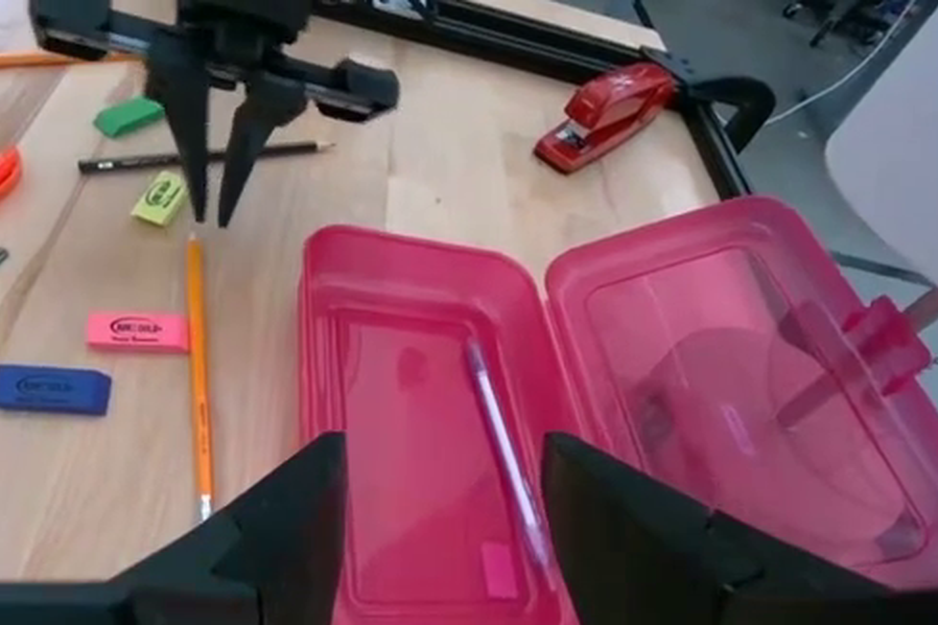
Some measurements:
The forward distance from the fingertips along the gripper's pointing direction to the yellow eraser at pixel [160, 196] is 288 mm.
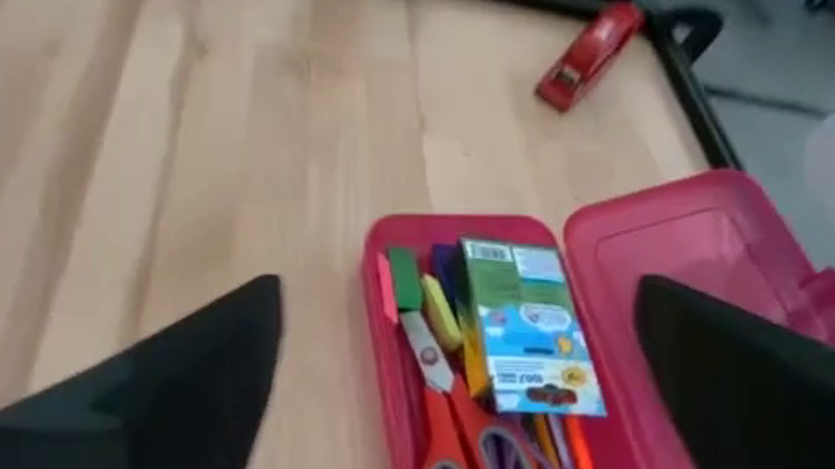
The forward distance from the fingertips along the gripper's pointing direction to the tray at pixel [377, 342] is 211 mm.
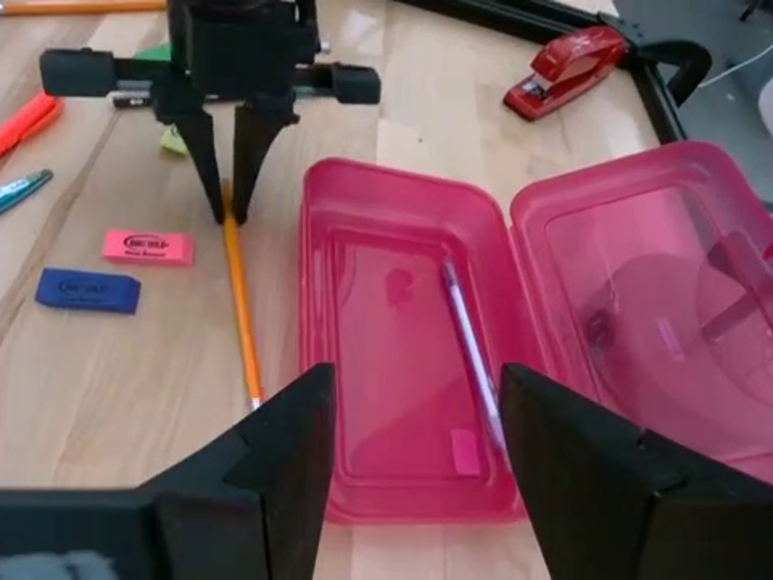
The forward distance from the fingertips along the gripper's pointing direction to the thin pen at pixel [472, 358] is 190 mm.
